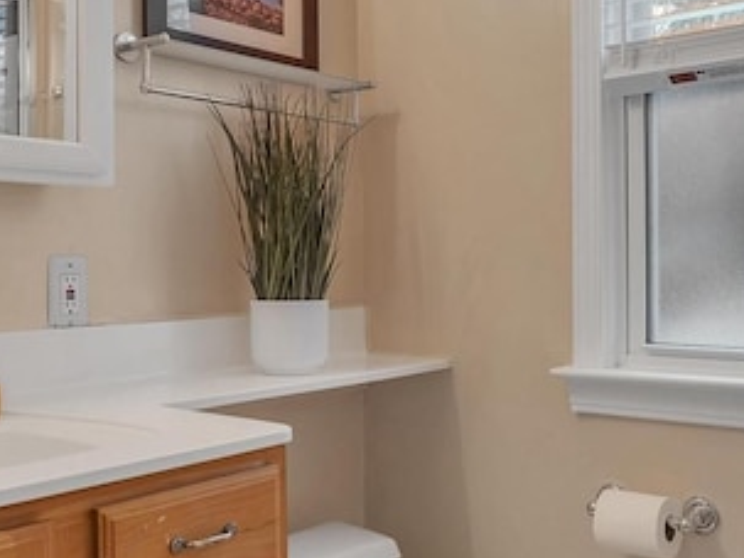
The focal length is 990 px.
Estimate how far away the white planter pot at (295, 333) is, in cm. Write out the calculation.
Endpoints: (249, 338), (330, 338)
Real size ≈ 15.3 cm
Size in pixels = 330 - 249 = 81 px
Depth = focal length * real size / size in pixels = 990 * 15.3 / 81 = 187.0 cm
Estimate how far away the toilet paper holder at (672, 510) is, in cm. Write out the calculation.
Endpoints: (586, 509), (720, 520)
Real size ≈ 23.7 cm
Size in pixels = sqrt((720 - 586)^2 + (520 - 509)^2) = 134 px
Depth = focal length * real size / size in pixels = 990 * 23.7 / 134 = 175.1 cm
